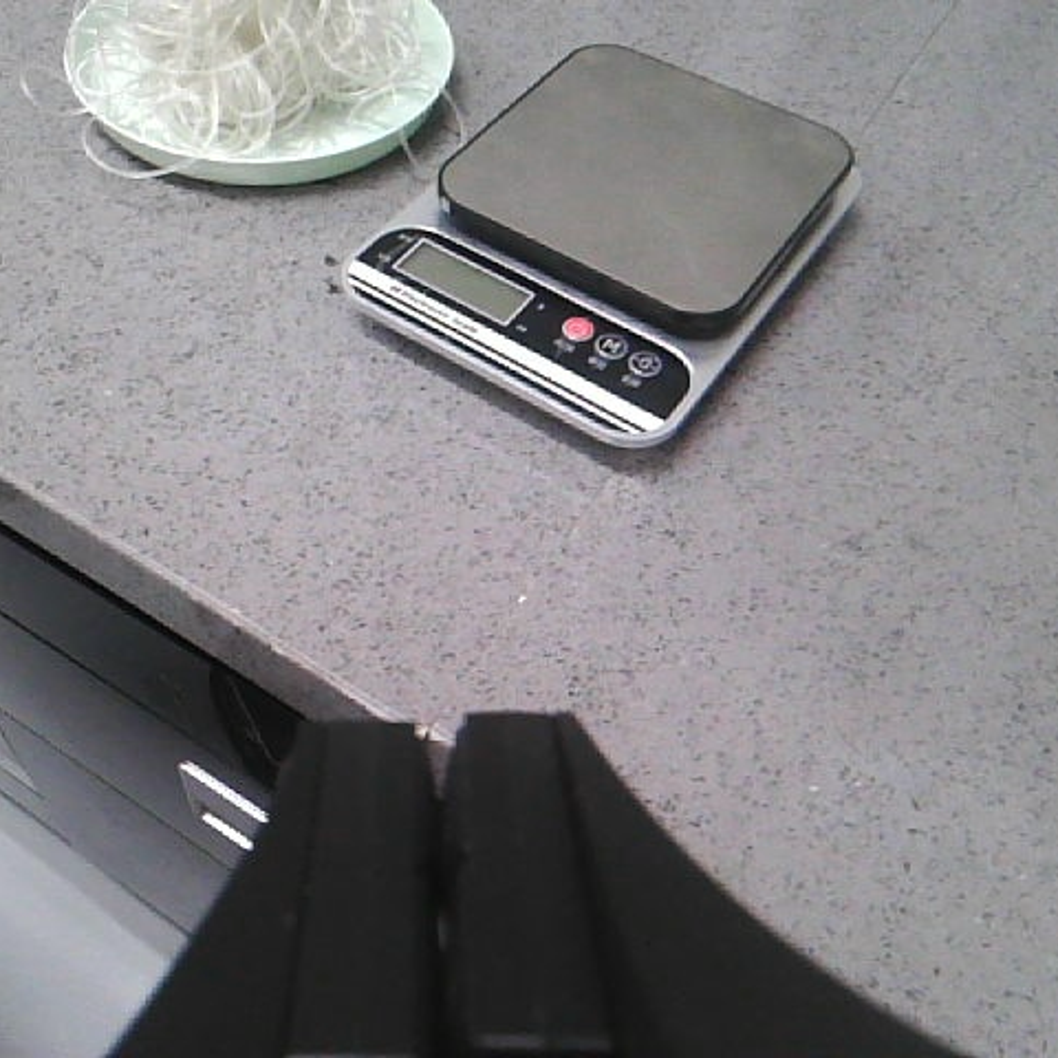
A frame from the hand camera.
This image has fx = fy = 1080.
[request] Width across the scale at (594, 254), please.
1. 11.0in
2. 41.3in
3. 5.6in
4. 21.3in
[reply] 3. 5.6in
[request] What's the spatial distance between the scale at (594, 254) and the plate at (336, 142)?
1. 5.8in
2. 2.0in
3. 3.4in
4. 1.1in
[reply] 1. 5.8in
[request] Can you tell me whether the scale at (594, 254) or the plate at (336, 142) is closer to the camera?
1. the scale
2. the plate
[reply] 1. the scale
